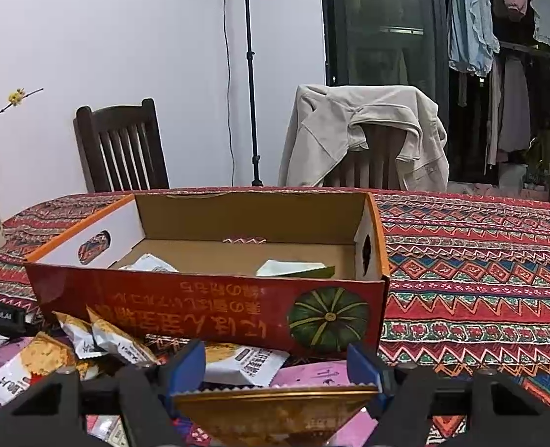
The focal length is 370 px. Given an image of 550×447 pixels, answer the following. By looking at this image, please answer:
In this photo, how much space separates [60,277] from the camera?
28.2 cm

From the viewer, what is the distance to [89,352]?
0.211m

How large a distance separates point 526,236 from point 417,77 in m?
1.714

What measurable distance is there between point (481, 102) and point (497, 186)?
2.991 ft

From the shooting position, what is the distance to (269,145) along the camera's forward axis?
1944 millimetres

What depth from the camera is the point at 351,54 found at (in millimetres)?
1892

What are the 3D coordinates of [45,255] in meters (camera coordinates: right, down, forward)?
(-0.236, 0.027, 0.322)

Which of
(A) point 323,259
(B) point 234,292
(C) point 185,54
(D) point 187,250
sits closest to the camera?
(B) point 234,292

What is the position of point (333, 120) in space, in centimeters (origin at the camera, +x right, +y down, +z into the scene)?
(19.8, -35.4, 120.1)

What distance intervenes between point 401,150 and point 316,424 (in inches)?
46.57

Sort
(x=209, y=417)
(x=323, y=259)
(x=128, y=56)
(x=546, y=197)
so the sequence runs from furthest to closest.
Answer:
(x=546, y=197), (x=128, y=56), (x=323, y=259), (x=209, y=417)

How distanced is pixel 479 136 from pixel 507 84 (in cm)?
57.2

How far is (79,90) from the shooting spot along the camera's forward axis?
906 millimetres

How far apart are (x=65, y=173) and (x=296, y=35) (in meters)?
1.427

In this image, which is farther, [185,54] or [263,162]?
[263,162]

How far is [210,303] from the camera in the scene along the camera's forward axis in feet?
0.852

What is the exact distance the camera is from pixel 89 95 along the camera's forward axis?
94.7cm

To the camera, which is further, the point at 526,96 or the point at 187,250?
the point at 526,96

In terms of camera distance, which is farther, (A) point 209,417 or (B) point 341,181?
(B) point 341,181

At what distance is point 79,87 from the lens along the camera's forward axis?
90.2cm

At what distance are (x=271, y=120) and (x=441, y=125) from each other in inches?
39.05

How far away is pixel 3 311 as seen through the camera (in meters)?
0.214

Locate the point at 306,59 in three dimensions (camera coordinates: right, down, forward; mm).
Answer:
(166, -892, 1834)
